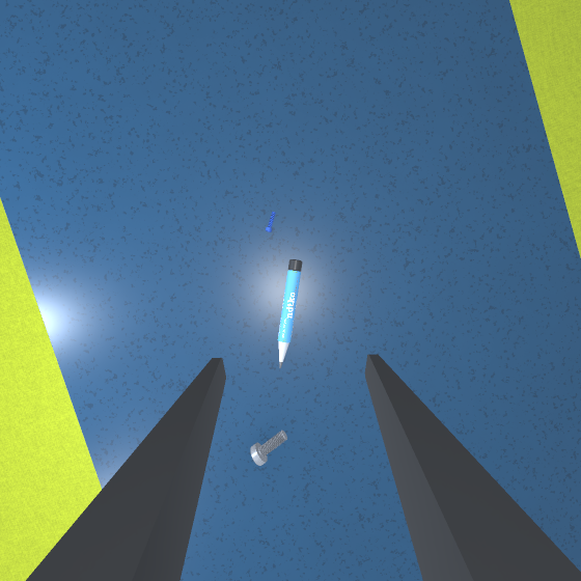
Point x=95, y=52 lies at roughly 25.0 cm from the camera.
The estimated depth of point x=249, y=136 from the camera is 25.7 cm.
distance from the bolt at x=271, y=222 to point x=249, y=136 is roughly 8.8 cm
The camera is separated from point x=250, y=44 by 25.4 cm.
